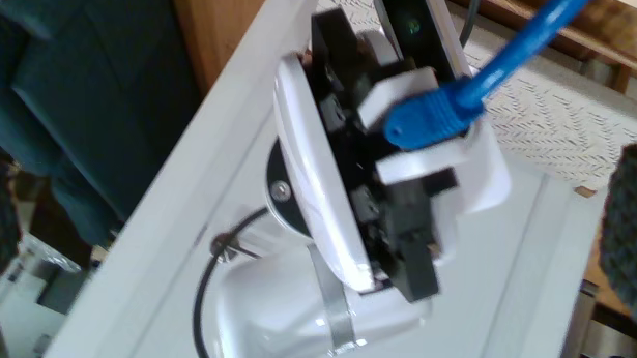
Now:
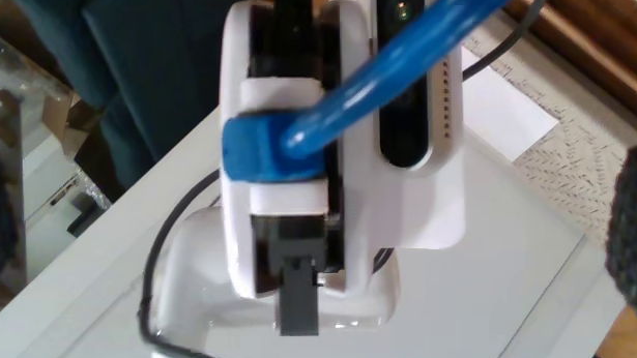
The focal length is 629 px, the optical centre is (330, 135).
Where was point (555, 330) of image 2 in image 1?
[543, 267]
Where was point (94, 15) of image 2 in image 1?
[25, 87]
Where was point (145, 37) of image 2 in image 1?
[79, 95]
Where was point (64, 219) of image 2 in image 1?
[30, 293]
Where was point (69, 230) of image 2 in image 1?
[38, 302]
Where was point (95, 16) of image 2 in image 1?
[26, 88]
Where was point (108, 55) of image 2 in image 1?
[47, 122]
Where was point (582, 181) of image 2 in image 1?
[533, 126]
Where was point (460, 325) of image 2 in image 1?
[458, 287]
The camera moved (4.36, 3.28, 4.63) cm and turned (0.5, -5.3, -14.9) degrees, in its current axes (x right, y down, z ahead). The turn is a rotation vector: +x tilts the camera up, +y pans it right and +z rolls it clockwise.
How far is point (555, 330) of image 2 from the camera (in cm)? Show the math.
Match in image 1: (543, 267)
Lens distortion: small
Without the rotation = (543, 267) rotated by (-0.5, 5.3, 14.9) degrees = (566, 337)
Shift in x = 566 - 555 = 11 px
Pixels from centre = 566 - 330 = 236 px
Depth = (focal length * move right - pixels from centre * move ahead) / shift = (629 * 4.36 - 236 * 4.63) / 11 = (2742.44 - 1092.68) / 11 = 1649.76 / 11 = 150.0 cm
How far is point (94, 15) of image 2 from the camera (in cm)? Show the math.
Match in image 1: (25, 87)
Lens distortion: small
Without the rotation = (25, 87) rotated by (-0.5, 5.3, 14.9) degrees = (114, 28)
Shift in x = 114 - 94 = 20 px
Pixels from centre = 114 - 330 = -216 px
Depth = (focal length * move right - pixels from centre * move ahead) / shift = (629 * 4.36 - (-216) * 4.63) / 20 = (2742.44 - (-1000.08)) / 20 = 3742.52 / 20 = 187.1 cm
